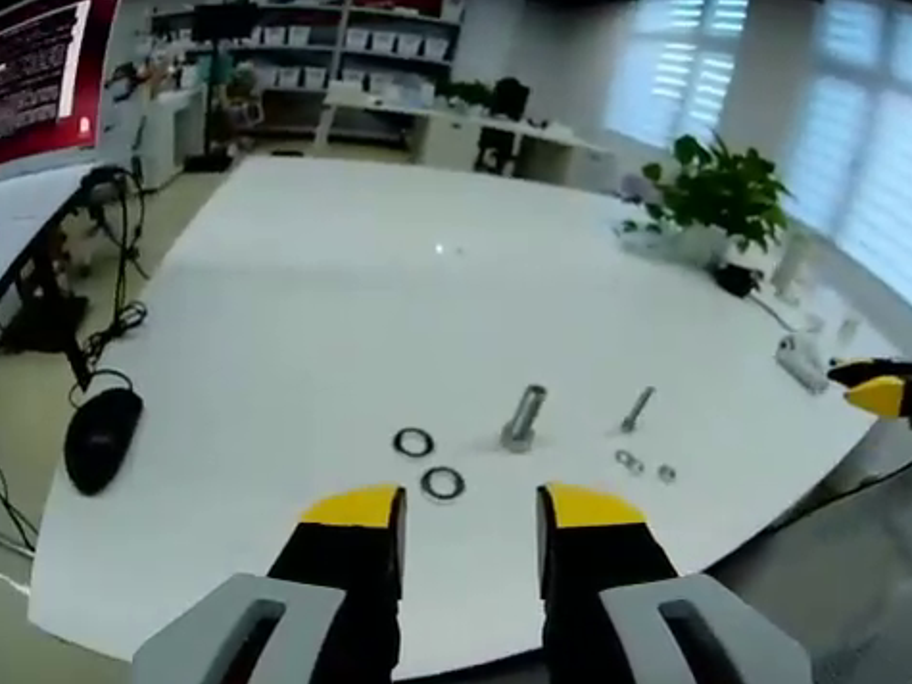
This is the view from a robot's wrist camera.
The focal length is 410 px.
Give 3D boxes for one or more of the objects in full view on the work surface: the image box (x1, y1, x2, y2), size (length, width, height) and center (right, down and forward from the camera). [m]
- large metal bolt: [499, 384, 547, 453], [0.025, 0.015, 0.067], [0.059, 0.072, 0.351] m

